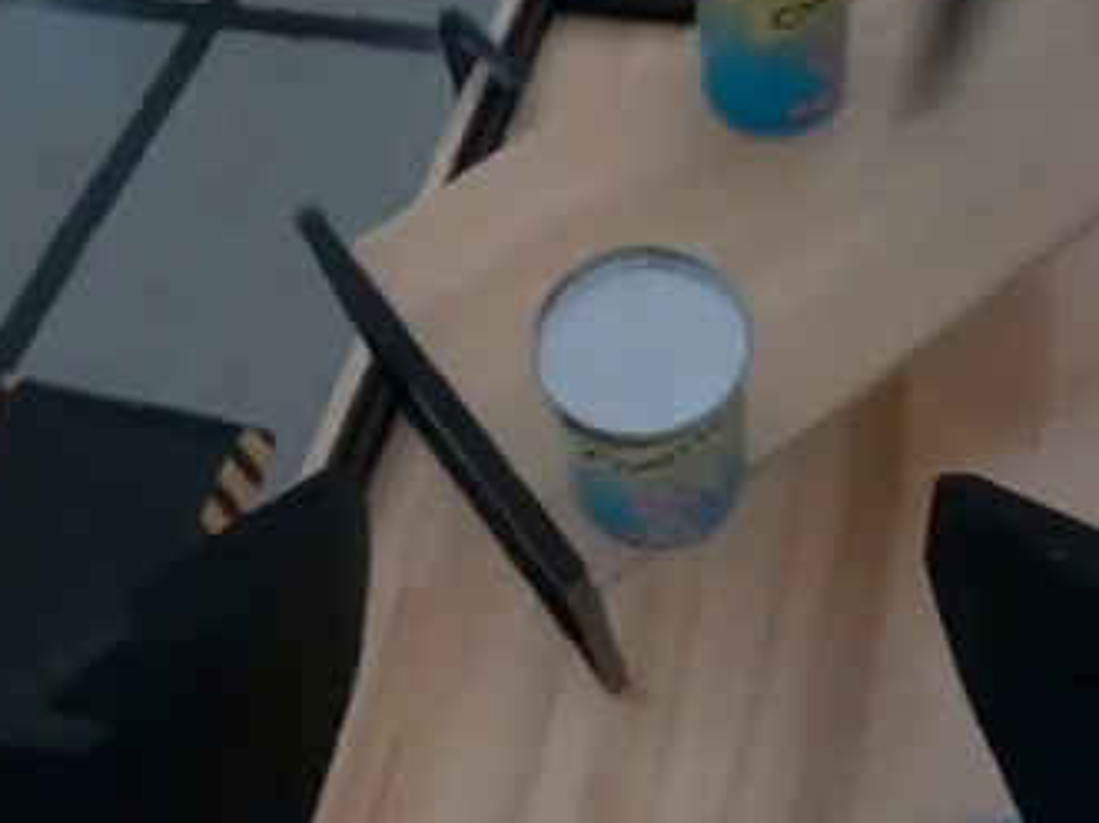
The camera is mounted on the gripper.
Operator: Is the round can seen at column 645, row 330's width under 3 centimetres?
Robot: No
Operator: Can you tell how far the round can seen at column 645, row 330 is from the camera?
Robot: 33 centimetres
